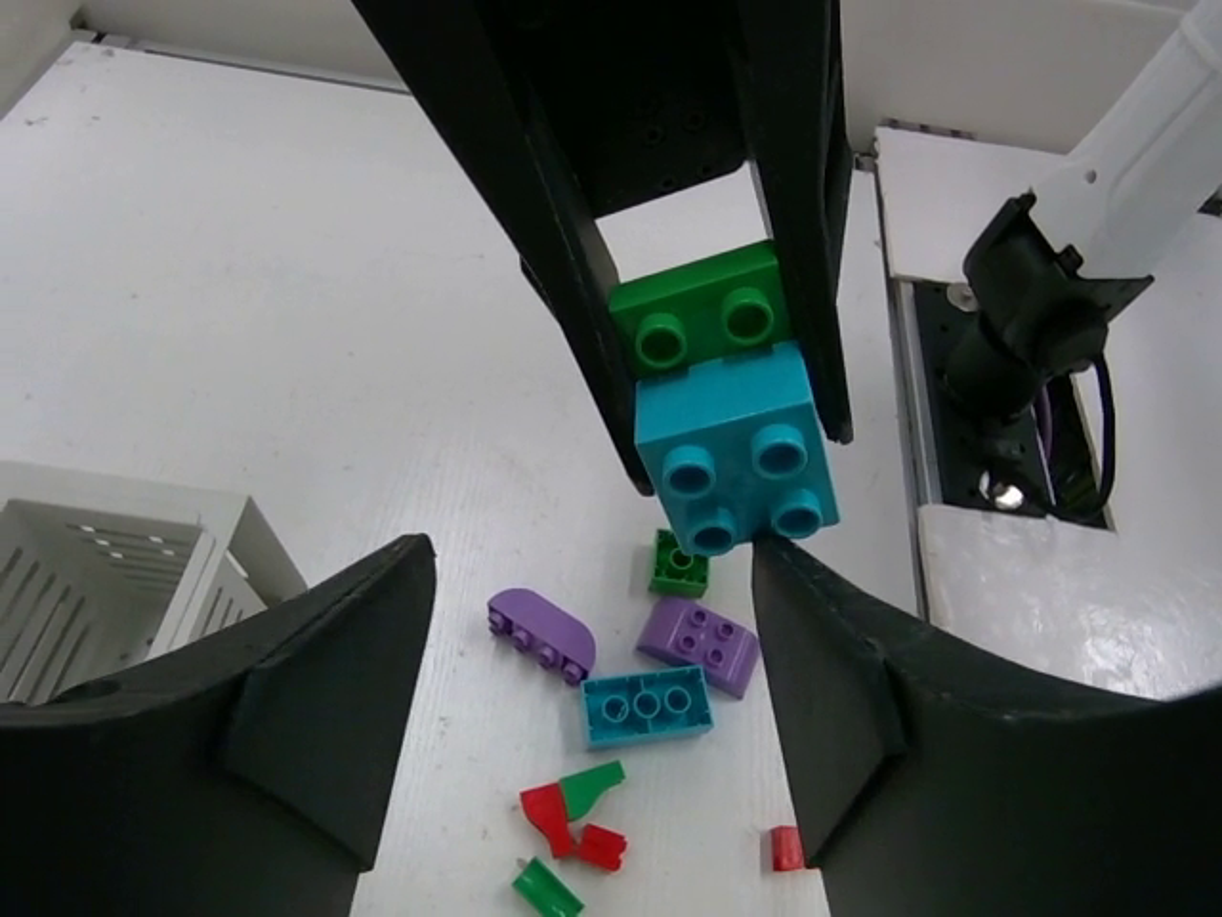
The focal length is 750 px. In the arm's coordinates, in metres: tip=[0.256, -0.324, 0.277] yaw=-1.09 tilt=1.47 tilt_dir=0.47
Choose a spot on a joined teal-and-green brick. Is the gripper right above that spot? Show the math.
Joined teal-and-green brick: pixel (715, 306)
Spot straight below the gripper: (561, 786)
Gap right in the image ≈ 0.020 m
Gap up in the image ≈ 0.030 m
Image right, in the arm's axes = (cos(yaw), sin(yaw)) = (cos(-1.09), sin(-1.09)) = (0.462, -0.887)
Image up, in the arm's axes = (-sin(yaw), cos(yaw)) = (0.887, 0.462)
Move = gap right × image right + gap up × image up = 0.020 × (0.462, -0.887) + 0.030 × (0.887, 0.462) = (0.036, -0.004) m
Target = tip + move = (0.256, -0.324) + (0.036, -0.004) = (0.292, -0.328) m
Distance to move = √(0.036² + (-0.004)²) = 0.036 m
Lined up (within 0.02 m)? 0.036 ≥ 0.02, so no
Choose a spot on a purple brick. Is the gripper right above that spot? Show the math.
Purple brick: pixel (684, 635)
Spot straight below the gripper: (561, 786)
Gap right in the image ≈ 0.063 m
Gap up in the image ≈ 0.075 m
Image right, in the arm's axes = (cos(yaw), sin(yaw)) = (cos(-1.09), sin(-1.09)) = (0.462, -0.887)
Image up, in the arm's axes = (-sin(yaw), cos(yaw)) = (0.887, 0.462)
Move = gap right × image right + gap up × image up = 0.063 × (0.462, -0.887) + 0.075 × (0.887, 0.462) = (0.096, -0.021) m
Target = tip + move = (0.256, -0.324) + (0.096, -0.021) = (0.352, -0.345) m
Distance to move = √(0.096² + (-0.021)²) = 0.098 m
Lined up (within 0.02 m)? 0.098 ≥ 0.02, so no
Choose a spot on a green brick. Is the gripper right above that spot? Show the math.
Green brick: pixel (680, 574)
Spot straight below the gripper: (561, 786)
Gap right in the image ≈ 0.063 m
Gap up in the image ≈ 0.112 m
Image right, in the arm's axes = (cos(yaw), sin(yaw)) = (cos(-1.09), sin(-1.09)) = (0.462, -0.887)
Image up, in the arm's axes = (-sin(yaw), cos(yaw)) = (0.887, 0.462)
Move = gap right × image right + gap up × image up = 0.063 × (0.462, -0.887) + 0.112 × (0.887, 0.462) = (0.128, -0.004) m
Target = tip + move = (0.256, -0.324) + (0.128, -0.004) = (0.384, -0.328) m
Distance to move = √(0.128² + (-0.004)²) = 0.128 m
Lined up (within 0.02 m)? 0.128 ≥ 0.02, so no
